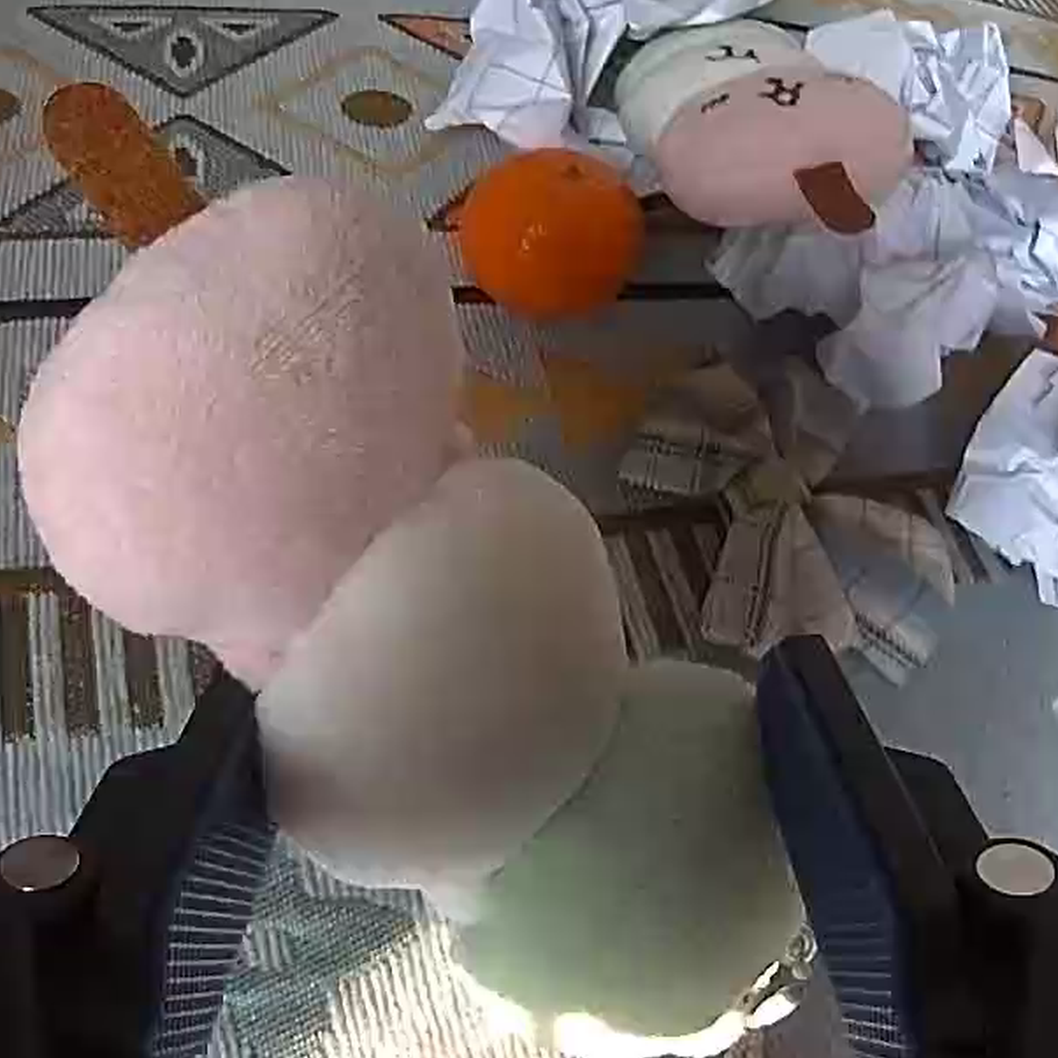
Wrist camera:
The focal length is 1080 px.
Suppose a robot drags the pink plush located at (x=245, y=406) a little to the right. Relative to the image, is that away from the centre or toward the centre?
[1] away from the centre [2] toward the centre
[2]
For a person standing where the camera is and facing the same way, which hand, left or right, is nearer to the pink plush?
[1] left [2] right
[1]
